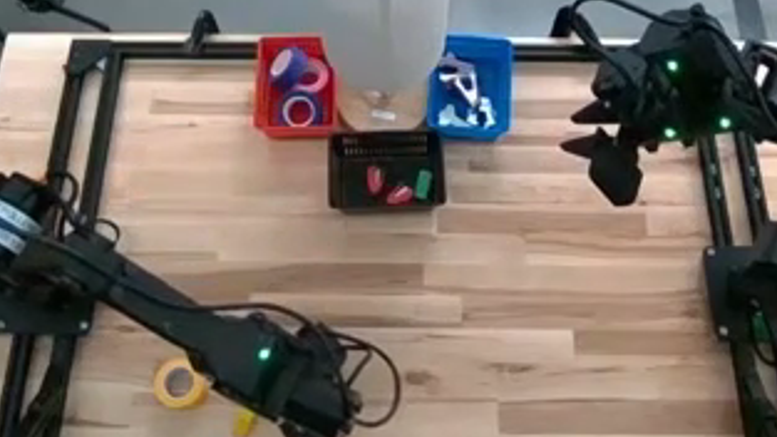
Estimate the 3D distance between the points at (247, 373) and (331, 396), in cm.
9.1
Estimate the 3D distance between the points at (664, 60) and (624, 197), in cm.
14.9
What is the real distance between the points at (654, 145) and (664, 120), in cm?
5.0
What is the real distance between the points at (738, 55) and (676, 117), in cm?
8.3
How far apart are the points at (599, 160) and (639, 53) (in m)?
0.148
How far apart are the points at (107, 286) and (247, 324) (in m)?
0.135
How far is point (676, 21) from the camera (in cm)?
73.1
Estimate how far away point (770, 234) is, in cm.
92.4
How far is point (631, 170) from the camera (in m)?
0.806
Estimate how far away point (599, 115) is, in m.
0.894
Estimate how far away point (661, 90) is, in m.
0.800
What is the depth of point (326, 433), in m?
0.781
